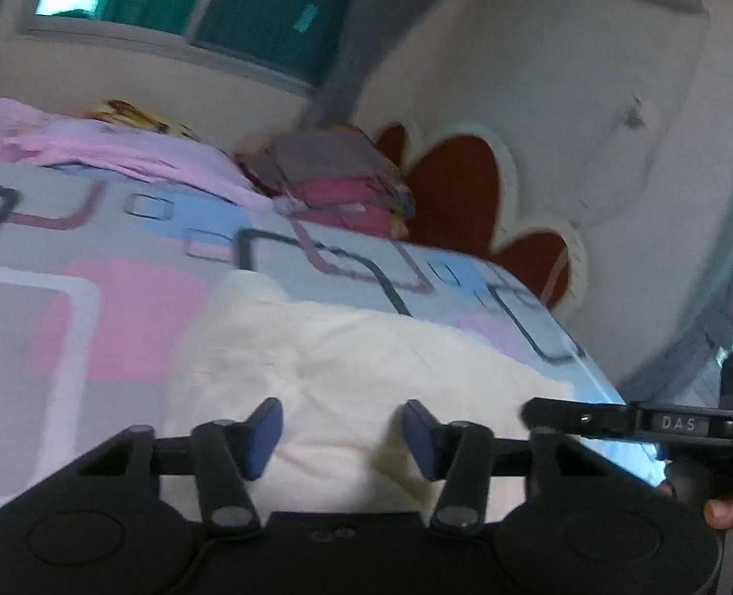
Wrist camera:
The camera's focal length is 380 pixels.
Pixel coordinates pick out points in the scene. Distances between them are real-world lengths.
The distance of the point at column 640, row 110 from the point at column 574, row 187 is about 399 millimetres.
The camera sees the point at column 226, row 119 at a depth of 1566 millimetres.
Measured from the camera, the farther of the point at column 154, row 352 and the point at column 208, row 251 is the point at column 208, row 251.
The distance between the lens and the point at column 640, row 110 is 932 millimetres.
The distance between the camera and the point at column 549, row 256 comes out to 1148 millimetres.
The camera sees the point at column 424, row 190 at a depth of 1610 millimetres.
